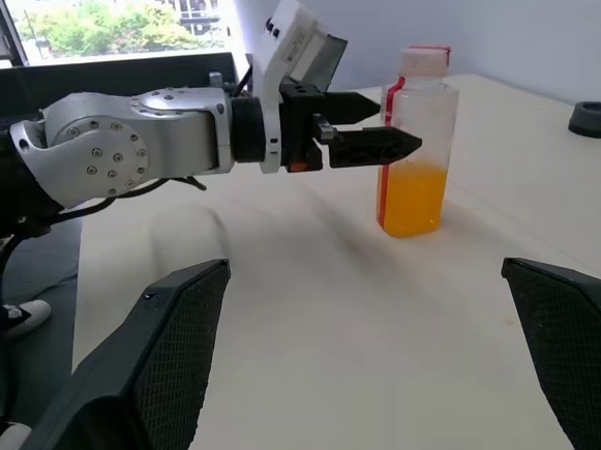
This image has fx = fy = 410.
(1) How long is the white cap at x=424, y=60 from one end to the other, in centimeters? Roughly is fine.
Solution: 4 cm end to end.
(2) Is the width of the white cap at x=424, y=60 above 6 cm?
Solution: Nope
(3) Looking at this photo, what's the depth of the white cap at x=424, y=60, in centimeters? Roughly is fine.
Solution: The depth is 29 cm.
